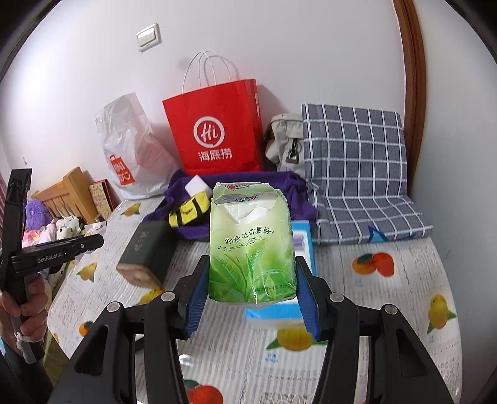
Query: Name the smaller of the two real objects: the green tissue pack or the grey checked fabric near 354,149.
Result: green tissue pack
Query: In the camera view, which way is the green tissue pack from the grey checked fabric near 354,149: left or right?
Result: left
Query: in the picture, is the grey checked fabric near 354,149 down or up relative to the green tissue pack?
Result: up
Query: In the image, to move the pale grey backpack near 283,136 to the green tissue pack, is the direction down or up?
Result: down
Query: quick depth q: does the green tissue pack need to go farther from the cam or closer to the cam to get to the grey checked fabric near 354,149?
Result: farther
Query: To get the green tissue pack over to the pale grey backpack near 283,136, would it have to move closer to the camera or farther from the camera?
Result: farther
